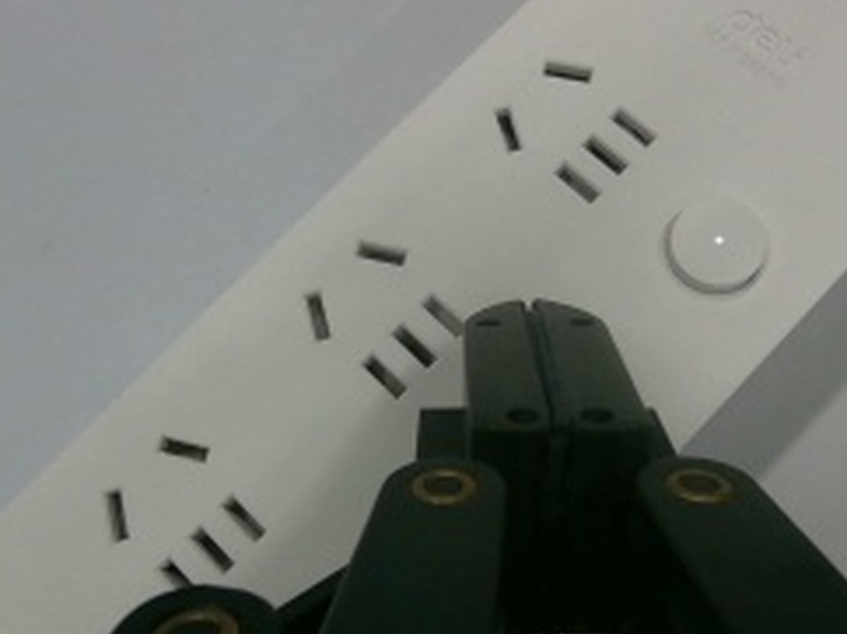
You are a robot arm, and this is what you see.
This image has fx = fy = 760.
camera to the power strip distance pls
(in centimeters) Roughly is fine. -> Its depth is about 12 cm.
